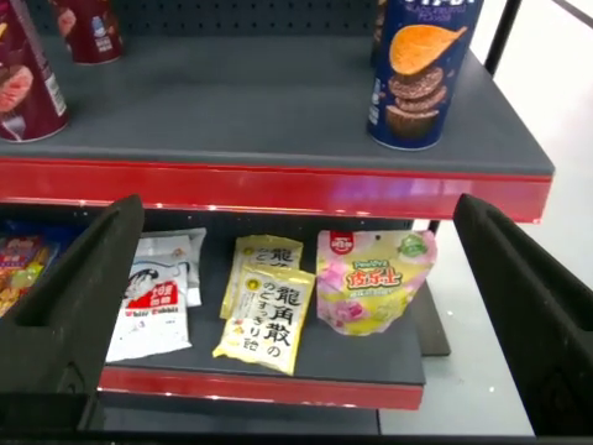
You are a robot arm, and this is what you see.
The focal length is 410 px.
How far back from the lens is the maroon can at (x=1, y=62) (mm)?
305

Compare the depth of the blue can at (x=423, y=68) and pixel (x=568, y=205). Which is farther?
pixel (x=568, y=205)

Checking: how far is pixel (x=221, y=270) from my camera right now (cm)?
79.6

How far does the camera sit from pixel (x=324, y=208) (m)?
0.354

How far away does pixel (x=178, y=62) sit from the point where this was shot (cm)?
49.6

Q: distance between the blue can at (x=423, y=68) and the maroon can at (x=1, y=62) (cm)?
32.7

